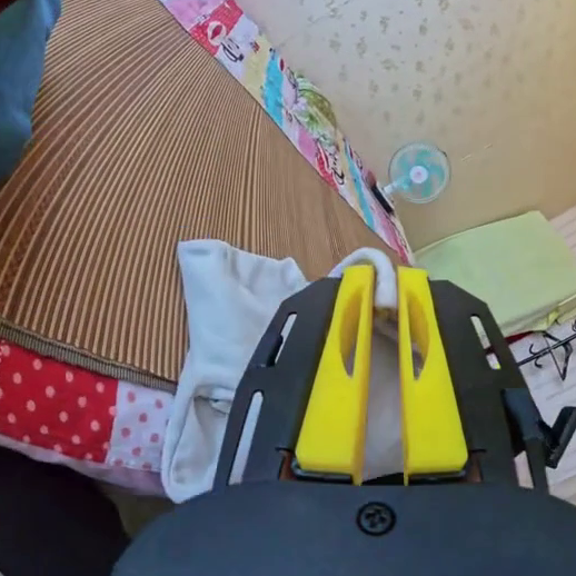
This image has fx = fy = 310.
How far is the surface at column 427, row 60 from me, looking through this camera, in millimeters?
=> About 1760 mm
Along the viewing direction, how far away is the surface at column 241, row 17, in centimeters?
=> About 153 cm
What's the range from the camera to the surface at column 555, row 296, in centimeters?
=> About 231 cm
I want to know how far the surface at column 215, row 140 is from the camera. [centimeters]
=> About 83 cm
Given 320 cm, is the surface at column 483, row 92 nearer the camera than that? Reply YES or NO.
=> YES
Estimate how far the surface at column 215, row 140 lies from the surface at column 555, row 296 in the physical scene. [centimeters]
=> About 323 cm
